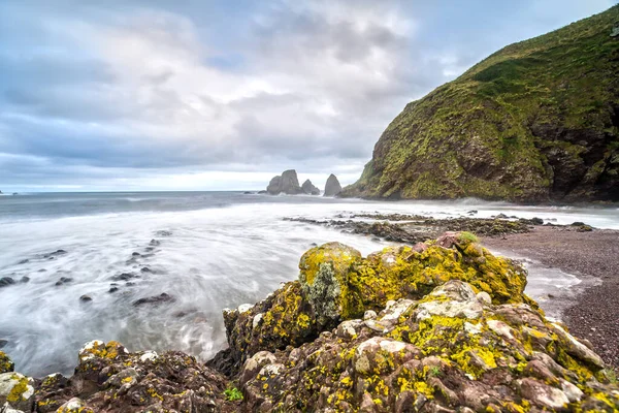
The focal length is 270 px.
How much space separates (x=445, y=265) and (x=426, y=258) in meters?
0.39

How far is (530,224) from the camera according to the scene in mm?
24438

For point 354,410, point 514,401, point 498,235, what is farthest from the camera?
point 498,235

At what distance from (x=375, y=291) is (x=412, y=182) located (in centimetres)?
6087

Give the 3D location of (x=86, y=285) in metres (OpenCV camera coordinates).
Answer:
(-10.67, 3.77, 13.12)

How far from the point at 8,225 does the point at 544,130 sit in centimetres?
8251

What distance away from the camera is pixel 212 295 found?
38.8ft

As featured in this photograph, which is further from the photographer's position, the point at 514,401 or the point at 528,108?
the point at 528,108

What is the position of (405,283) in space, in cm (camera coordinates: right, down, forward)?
(207, 165, 590)

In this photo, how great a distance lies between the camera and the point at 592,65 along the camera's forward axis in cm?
4759

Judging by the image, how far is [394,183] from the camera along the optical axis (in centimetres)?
6731

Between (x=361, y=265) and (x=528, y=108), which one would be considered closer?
(x=361, y=265)

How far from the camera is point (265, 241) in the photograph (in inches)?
914

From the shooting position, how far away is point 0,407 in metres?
3.58

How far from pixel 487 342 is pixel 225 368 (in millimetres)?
5812

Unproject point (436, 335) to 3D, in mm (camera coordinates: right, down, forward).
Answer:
(1420, 1431, 3061)

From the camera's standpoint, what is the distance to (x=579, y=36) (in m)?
56.8

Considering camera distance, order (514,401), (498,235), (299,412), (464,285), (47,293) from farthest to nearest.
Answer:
(498,235)
(47,293)
(464,285)
(299,412)
(514,401)

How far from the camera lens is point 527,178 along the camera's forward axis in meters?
44.5

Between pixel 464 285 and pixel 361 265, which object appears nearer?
pixel 464 285

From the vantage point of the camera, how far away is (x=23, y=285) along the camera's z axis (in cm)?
1326

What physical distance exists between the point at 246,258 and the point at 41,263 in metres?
12.4

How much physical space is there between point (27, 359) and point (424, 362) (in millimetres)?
11013
